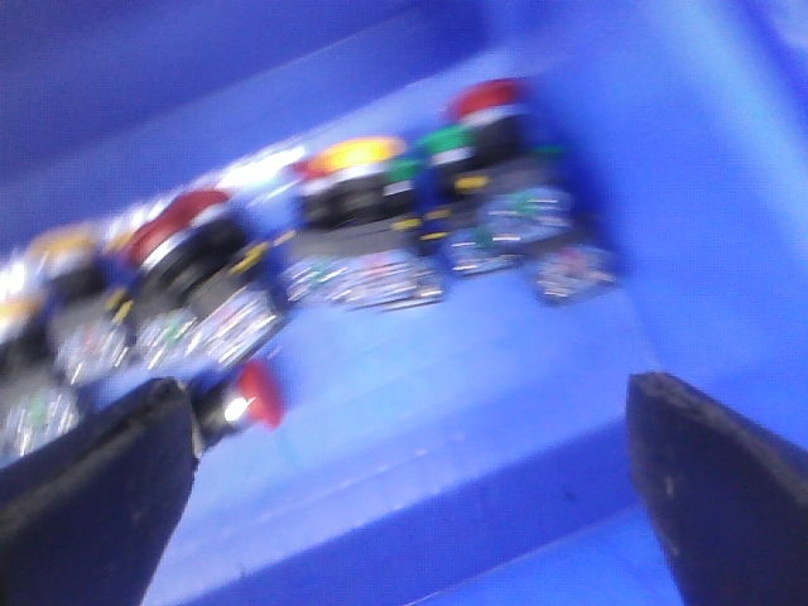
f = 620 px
1. Does the red button near (191,216) lie on the left-hand or right-hand side of the gripper?
A) right
B) left
B)
2. In the image from the wrist camera, what shift lines the gripper up on the yellow button near (352,153)?
A) right 2 centimeters and down 2 centimeters
B) left 2 centimeters and up 2 centimeters
C) right 2 centimeters and up 2 centimeters
D) left 2 centimeters and down 2 centimeters
B)
3. my fingertips and the small red cap near (256,392), less than 39 centimeters apart?
A) Yes
B) No
A)
4. What advance is still needed to bring the fingertips level with the red button near (191,216)?
A) 6 centimeters
B) 37 centimeters
C) 11 centimeters
D) 20 centimeters
D)
